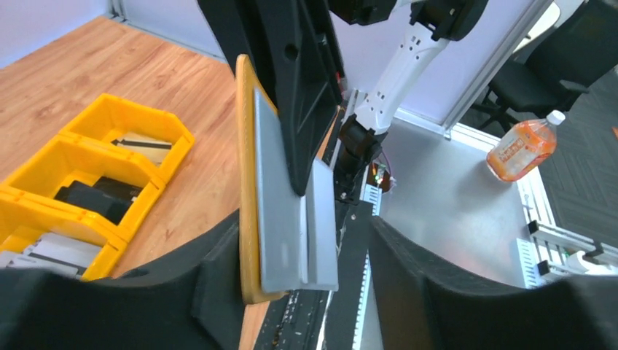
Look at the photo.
**Which is nearer to us in this shot, the surface at 29,26 or the surface at 588,117?
[A] the surface at 588,117
[B] the surface at 29,26**
B

**Distance between the surface at 414,250 and the surface at 175,146 please
[A] 581 millimetres
[B] 986 millimetres**
A

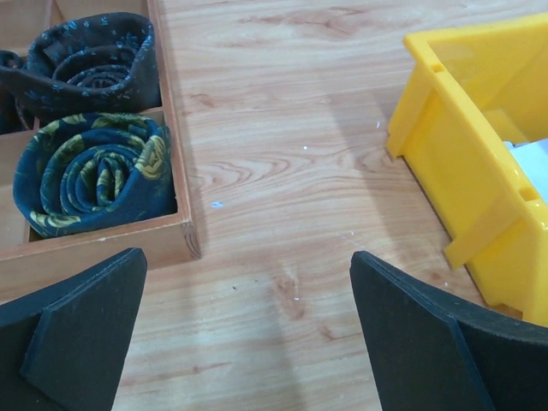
**Which is nearer to us in this shot, the surface at 149,383 or the surface at 502,134?
[A] the surface at 502,134
[B] the surface at 149,383**
B

**Distance between the surface at 502,134 and the surface at 35,276 please
[A] 342 millimetres
[B] 163 millimetres**
A

